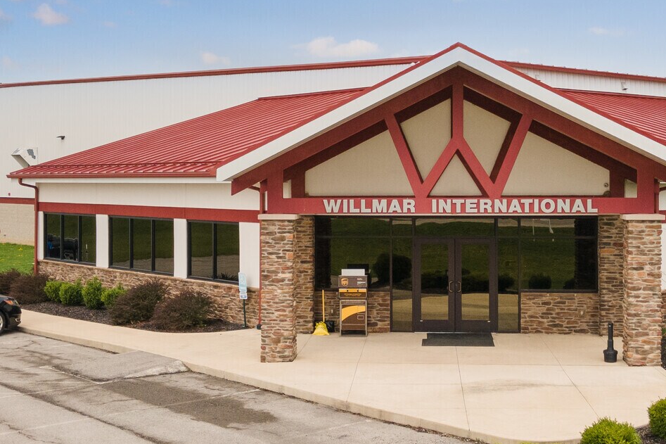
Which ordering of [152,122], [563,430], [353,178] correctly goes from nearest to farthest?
1. [563,430]
2. [353,178]
3. [152,122]

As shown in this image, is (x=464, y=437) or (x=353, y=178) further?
(x=353, y=178)

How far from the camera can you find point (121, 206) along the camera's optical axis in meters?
23.7

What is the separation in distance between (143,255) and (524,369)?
11972mm

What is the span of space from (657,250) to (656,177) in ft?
4.67

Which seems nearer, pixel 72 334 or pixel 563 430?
pixel 563 430

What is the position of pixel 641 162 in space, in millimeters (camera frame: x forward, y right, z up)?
(15778, 6054, 1161)

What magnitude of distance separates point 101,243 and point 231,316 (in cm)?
618

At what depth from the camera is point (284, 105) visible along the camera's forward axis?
94.8 ft

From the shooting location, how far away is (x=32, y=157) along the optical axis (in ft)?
137

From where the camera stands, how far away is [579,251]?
18701mm

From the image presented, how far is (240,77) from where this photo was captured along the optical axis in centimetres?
3561

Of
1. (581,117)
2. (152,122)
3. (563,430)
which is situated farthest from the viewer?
(152,122)

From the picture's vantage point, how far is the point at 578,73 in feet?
95.1

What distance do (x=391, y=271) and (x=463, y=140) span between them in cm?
463

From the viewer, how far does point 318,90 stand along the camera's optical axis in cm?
3403

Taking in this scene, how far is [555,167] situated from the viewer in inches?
701

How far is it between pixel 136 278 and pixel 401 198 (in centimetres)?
973

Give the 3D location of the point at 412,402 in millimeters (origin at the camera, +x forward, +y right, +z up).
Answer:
(13161, 1287, -2884)

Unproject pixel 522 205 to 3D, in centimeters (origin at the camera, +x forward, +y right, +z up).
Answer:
(1636, 383, 35)

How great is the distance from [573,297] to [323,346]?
593cm

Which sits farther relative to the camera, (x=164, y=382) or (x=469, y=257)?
(x=469, y=257)

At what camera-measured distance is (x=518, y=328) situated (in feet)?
62.3
